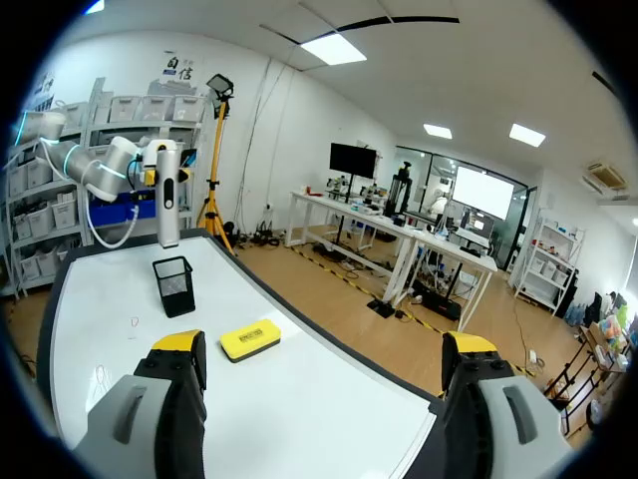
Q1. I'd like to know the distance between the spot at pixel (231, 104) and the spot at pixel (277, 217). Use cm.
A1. 183 cm

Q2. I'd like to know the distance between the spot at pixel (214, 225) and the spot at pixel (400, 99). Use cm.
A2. 343 cm

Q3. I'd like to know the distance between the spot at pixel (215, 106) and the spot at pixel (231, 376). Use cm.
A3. 231 cm

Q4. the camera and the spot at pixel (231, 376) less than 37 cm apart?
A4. yes

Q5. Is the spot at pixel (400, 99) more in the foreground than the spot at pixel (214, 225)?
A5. no

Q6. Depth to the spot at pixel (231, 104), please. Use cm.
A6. 194 cm

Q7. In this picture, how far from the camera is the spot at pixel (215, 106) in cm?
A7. 160 cm

